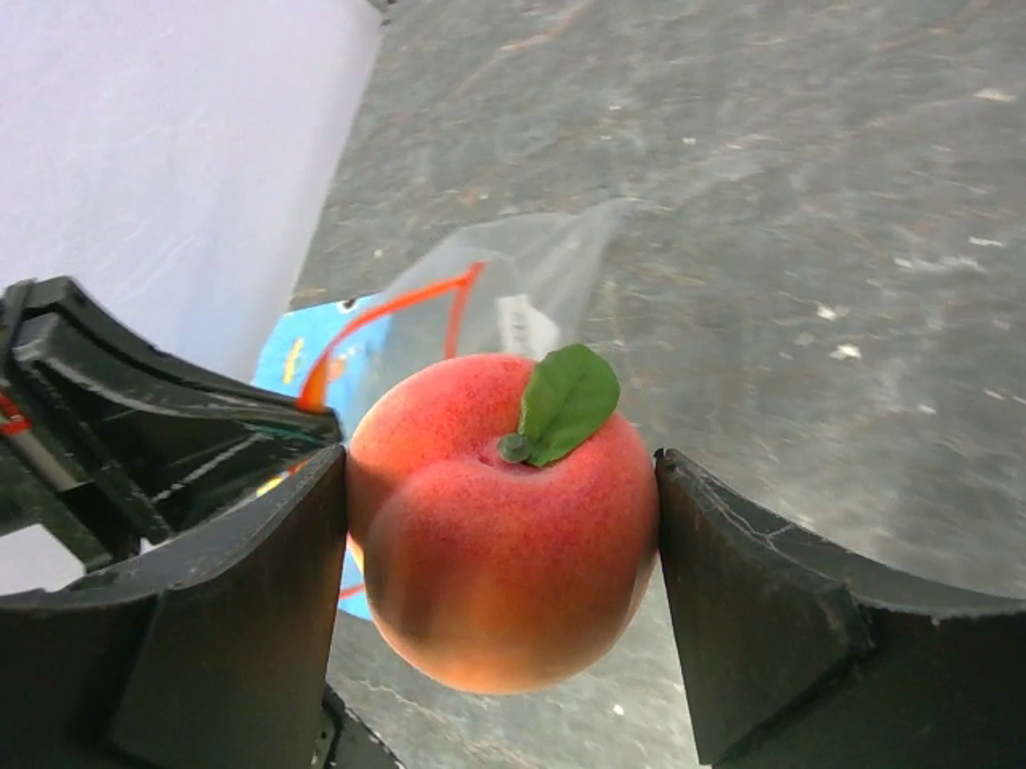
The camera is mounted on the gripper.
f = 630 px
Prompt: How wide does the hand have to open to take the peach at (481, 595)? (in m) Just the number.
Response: 0.065

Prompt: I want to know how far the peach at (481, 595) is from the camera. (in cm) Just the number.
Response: 11.5

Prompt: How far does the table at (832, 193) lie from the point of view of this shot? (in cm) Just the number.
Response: 34.4

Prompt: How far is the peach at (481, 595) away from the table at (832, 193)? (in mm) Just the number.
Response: 328

